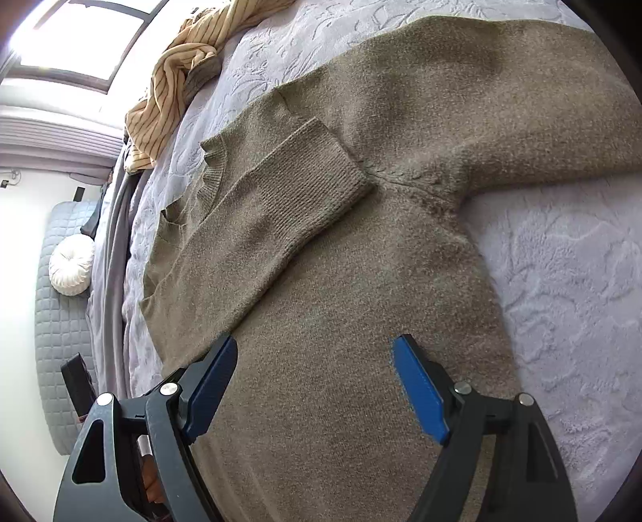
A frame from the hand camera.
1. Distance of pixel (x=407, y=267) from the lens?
5.2 in.
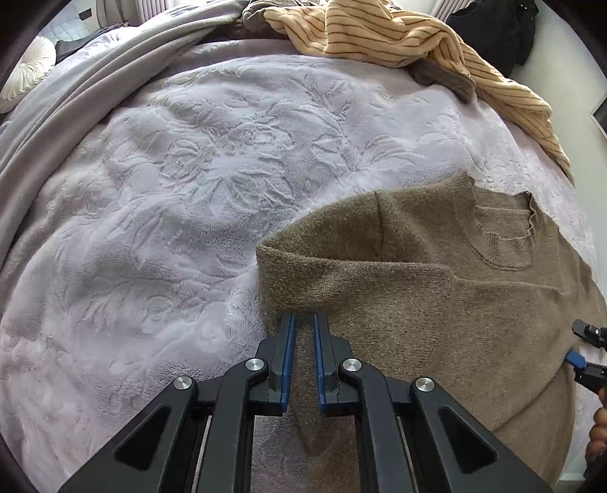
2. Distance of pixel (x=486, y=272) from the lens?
6.5 in.
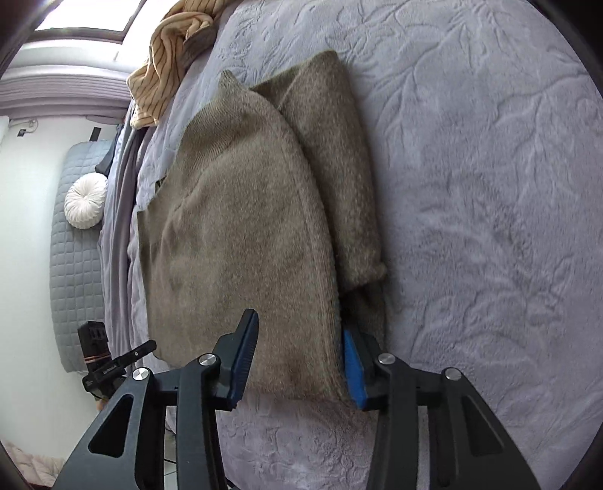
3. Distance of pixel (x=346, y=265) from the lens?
4.4 in.
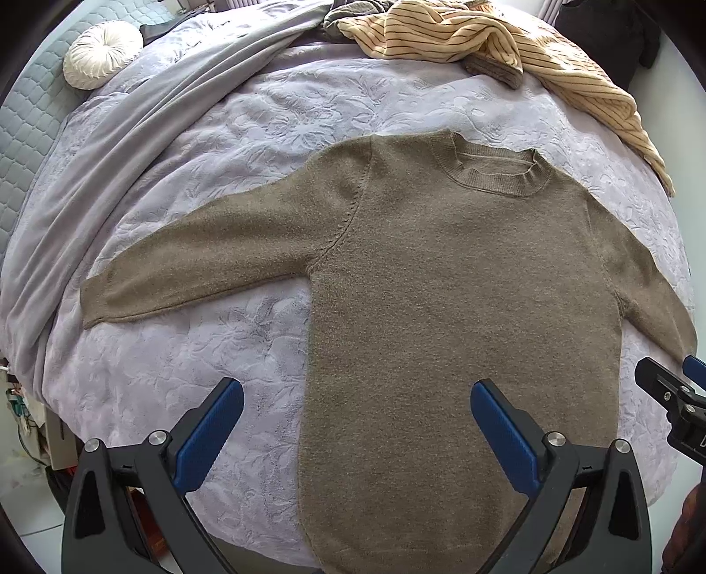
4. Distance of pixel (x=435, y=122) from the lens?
12.0 in.
